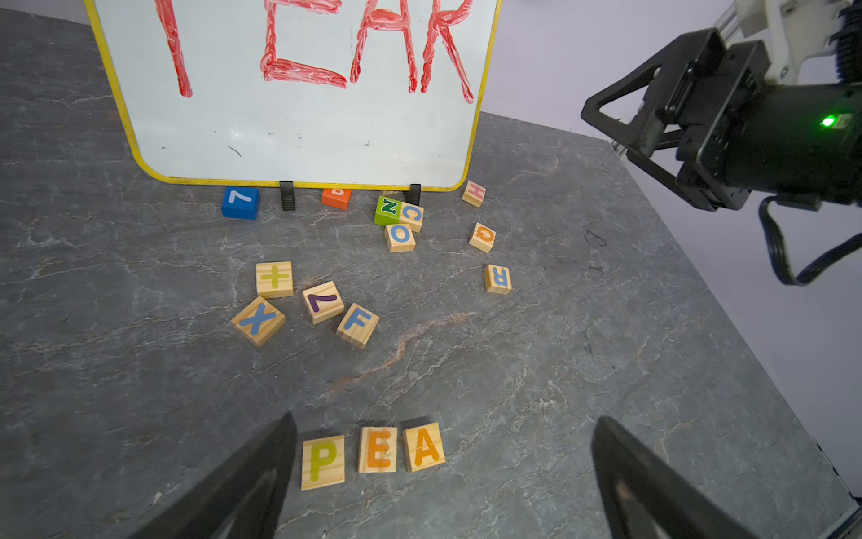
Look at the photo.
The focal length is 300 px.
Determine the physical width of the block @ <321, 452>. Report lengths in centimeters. 3.0 cm
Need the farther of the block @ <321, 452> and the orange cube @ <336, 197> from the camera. the orange cube
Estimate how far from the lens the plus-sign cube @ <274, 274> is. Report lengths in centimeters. 28.6 cm
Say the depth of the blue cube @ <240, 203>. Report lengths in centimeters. 31.4 cm
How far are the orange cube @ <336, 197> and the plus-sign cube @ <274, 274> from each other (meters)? 0.118 m
